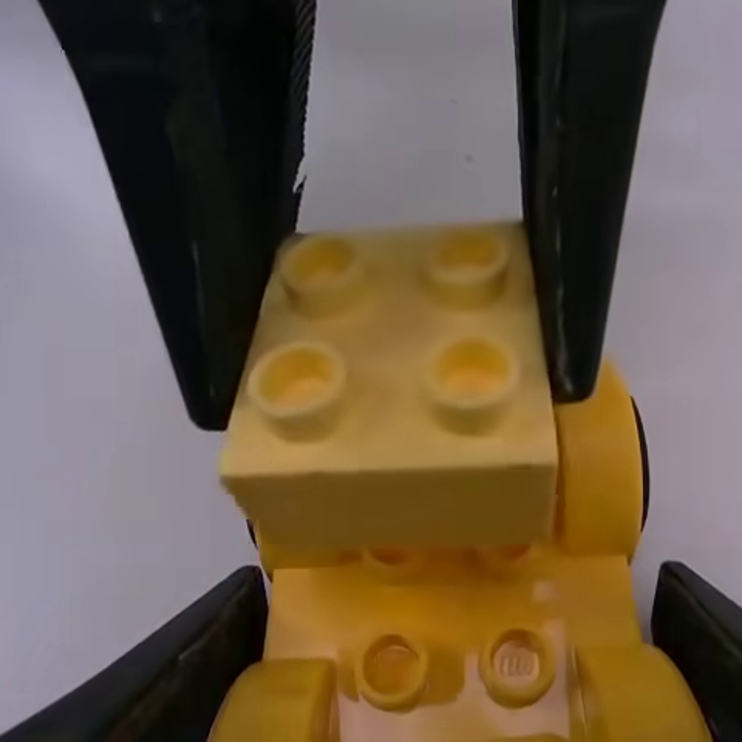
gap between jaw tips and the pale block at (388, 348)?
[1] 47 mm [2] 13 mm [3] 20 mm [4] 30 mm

[1] 47 mm

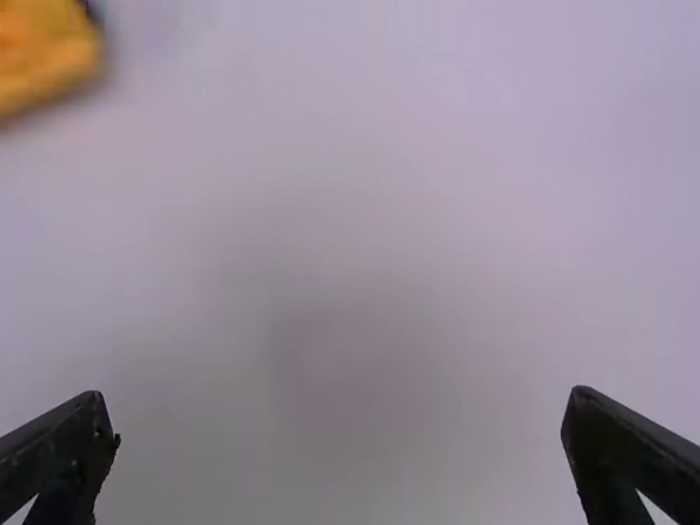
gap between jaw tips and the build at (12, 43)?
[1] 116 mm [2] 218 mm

[1] 116 mm

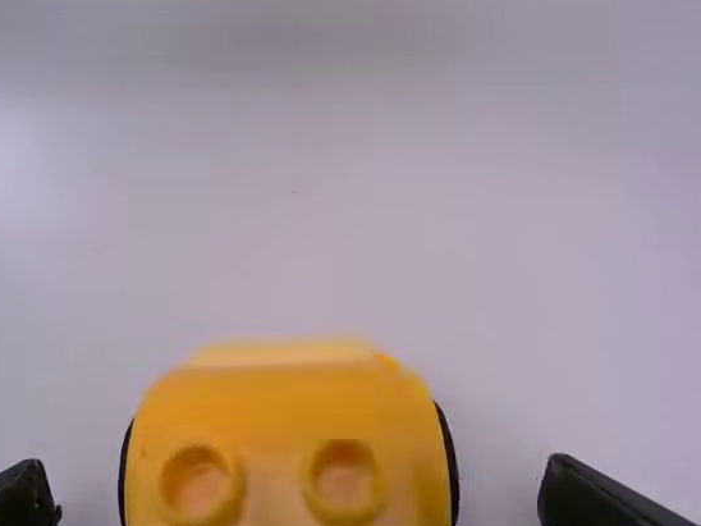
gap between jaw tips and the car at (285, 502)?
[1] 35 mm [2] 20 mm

[2] 20 mm

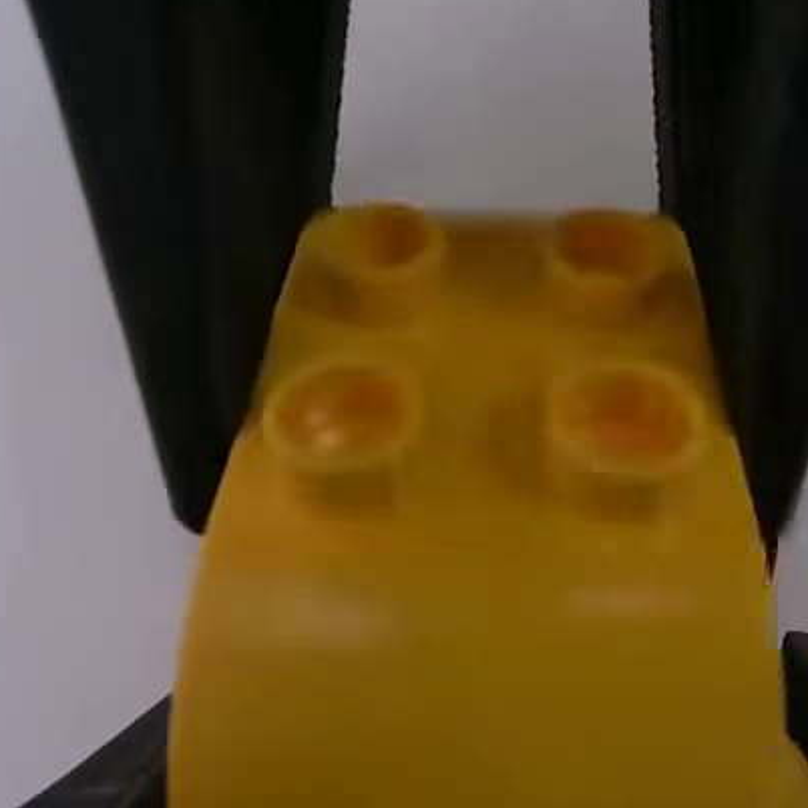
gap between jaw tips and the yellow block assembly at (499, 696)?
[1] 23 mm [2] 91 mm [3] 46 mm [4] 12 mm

[3] 46 mm

